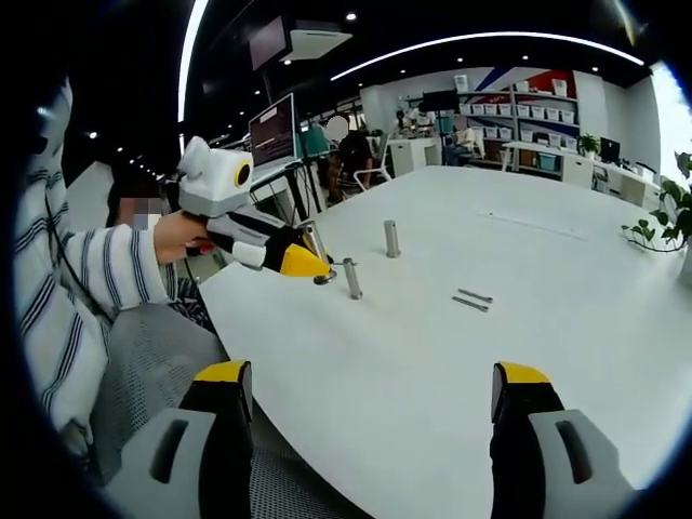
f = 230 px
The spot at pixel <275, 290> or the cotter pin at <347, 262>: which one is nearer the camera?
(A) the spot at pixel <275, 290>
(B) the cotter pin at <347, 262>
(B) the cotter pin at <347, 262>
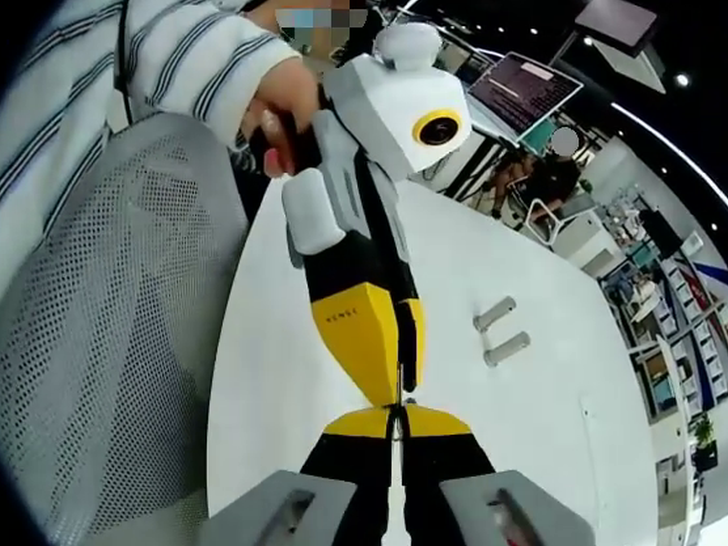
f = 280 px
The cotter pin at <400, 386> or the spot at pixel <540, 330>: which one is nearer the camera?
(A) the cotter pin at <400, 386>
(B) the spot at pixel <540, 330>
(A) the cotter pin at <400, 386>
